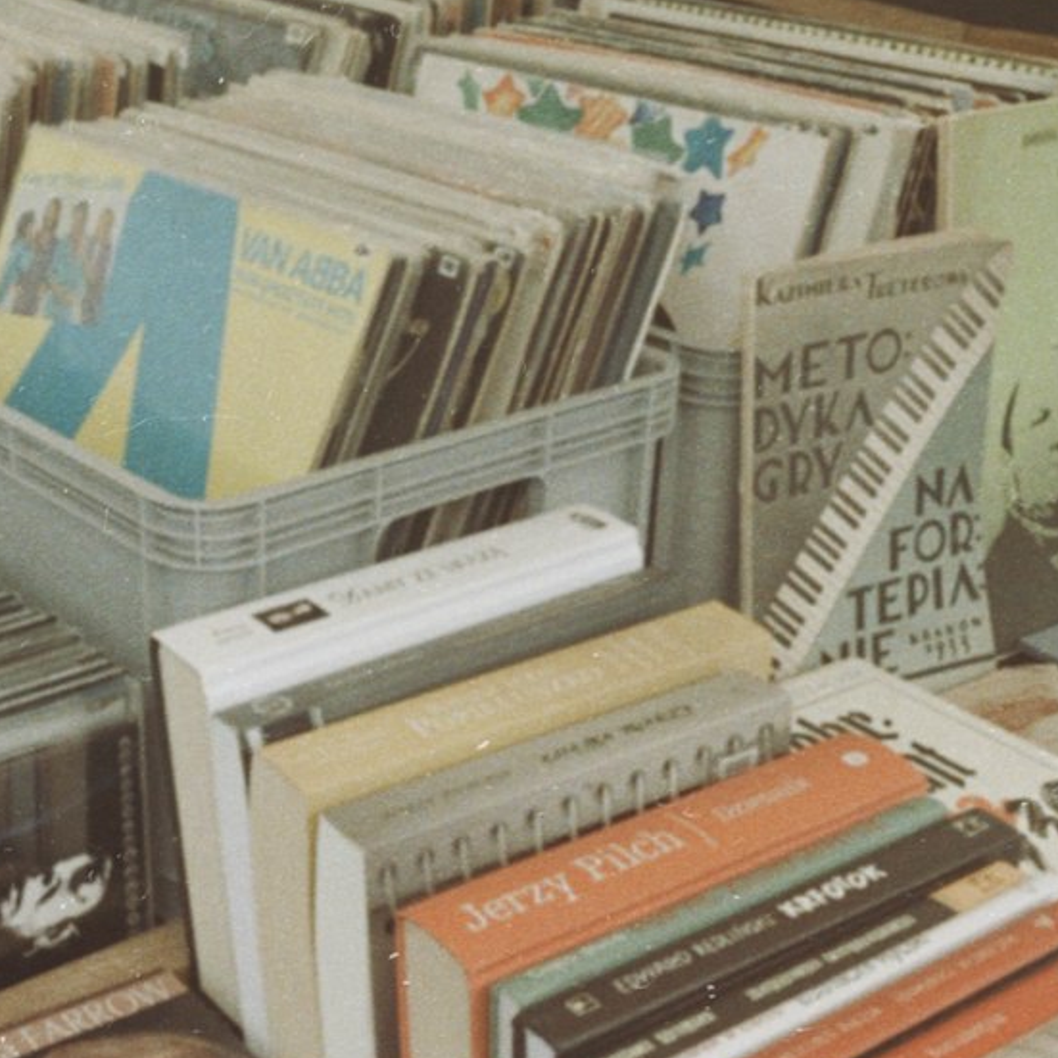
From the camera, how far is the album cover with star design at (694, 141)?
The album cover with star design at (694, 141) sits about 194.3 cm away.
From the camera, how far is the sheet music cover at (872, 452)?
The sheet music cover at (872, 452) sits about 192.9 cm away.
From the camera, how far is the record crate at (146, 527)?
The record crate at (146, 527) sits about 167.9 cm away.
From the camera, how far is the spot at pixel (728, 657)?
The spot at pixel (728, 657) sits about 163.9 cm away.
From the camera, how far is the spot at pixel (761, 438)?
The spot at pixel (761, 438) sits about 188.0 cm away.
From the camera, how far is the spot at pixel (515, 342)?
The spot at pixel (515, 342) sits about 178.8 cm away.
